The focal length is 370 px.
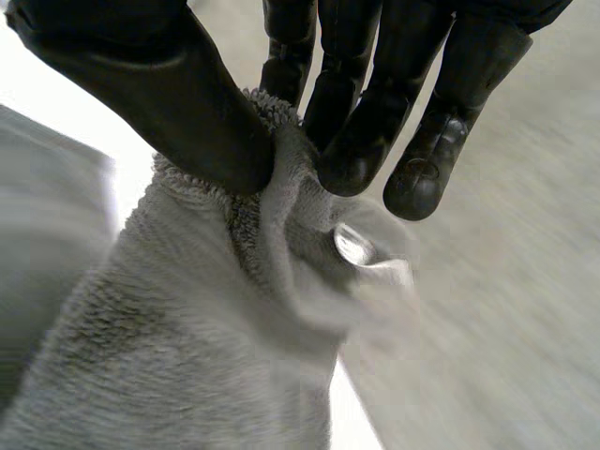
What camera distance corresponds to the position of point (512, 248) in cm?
49.4

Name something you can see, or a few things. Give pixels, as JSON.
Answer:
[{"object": "towel", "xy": [217, 356]}]

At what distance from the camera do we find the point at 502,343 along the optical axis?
489mm

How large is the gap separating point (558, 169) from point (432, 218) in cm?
16.9

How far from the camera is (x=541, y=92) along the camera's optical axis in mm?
494

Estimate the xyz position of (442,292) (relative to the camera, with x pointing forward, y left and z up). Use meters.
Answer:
(0.527, -0.209, -0.100)

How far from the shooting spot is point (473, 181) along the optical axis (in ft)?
1.712

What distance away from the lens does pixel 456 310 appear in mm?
517

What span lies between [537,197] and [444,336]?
0.226m

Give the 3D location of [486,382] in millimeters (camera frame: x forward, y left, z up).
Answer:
(494, -256, -216)

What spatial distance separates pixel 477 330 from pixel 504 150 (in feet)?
0.824

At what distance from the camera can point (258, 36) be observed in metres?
0.705

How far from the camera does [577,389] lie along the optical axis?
452 mm

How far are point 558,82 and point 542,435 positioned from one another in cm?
45.9

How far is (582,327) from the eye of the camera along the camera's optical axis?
45.4 cm
